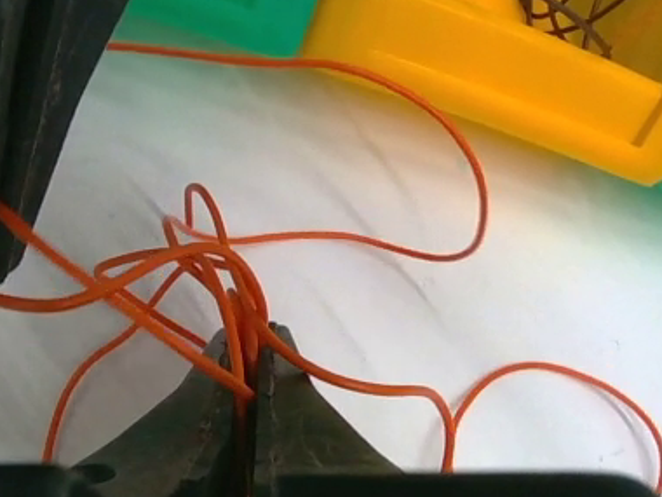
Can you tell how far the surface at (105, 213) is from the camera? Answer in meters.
0.174 meters from the camera.
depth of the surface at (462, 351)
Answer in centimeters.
It's about 20.1 centimeters away.
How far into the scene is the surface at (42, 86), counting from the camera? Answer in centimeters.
It's about 8.5 centimeters away.
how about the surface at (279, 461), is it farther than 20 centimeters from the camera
No
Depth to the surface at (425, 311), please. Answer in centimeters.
Approximately 20.1 centimeters.
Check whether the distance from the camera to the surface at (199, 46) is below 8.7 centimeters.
No
